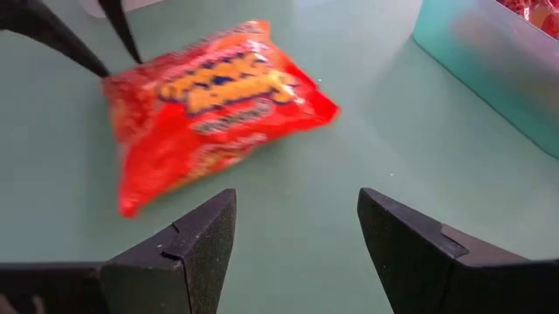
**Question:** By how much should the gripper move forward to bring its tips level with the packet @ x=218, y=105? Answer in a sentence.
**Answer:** Only counting the approach direction, the packet @ x=218, y=105 is forward of the fingertip plane by 7.1 cm.

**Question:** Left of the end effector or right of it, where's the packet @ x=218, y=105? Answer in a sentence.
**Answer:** The packet @ x=218, y=105 is positioned to the gripper's left.

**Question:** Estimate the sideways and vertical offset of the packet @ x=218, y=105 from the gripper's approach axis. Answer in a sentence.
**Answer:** The sideways and vertical offset from the gripper's axis to the packet @ x=218, y=105 is 4.5 cm to the left and 2.6 cm up.

